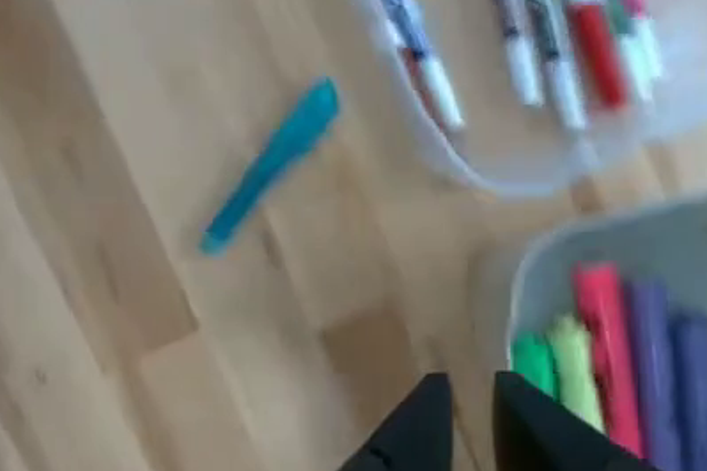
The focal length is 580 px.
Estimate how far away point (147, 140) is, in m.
0.231
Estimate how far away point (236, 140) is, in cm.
23.8
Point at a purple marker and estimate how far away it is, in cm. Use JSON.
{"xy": [649, 301], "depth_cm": 25.7}
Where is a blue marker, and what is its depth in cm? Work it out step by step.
Pixel: (298, 135)
Opposite edges: (206, 254), (334, 89)
Apparent size = sqrt((334 - 206)^2 + (254 - 89)^2) = 209 px
True size ≈ 8.6 cm
Distance from the camera = focal length * true size / apparent size = 580 * 8.6 / 209 = 23.9 cm
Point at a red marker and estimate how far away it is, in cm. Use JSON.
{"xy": [613, 94], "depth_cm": 25.9}
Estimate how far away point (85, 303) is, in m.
0.233
